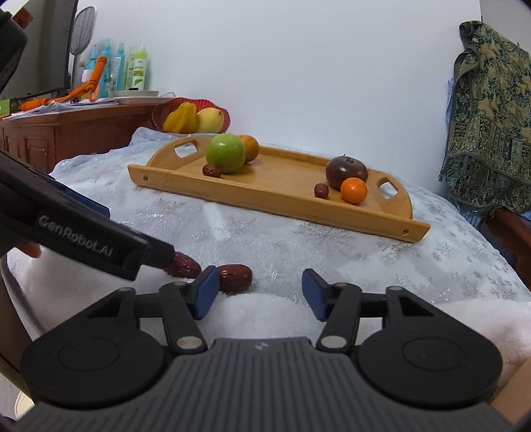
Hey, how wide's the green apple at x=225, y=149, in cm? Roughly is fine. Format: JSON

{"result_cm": 6}

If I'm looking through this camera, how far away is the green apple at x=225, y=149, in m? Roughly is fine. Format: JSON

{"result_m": 0.33}

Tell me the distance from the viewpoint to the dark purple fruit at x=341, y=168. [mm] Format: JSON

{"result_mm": 341}

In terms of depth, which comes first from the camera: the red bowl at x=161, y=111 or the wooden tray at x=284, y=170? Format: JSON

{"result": "wooden tray"}

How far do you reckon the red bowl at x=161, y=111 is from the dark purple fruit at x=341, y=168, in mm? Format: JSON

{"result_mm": 524}

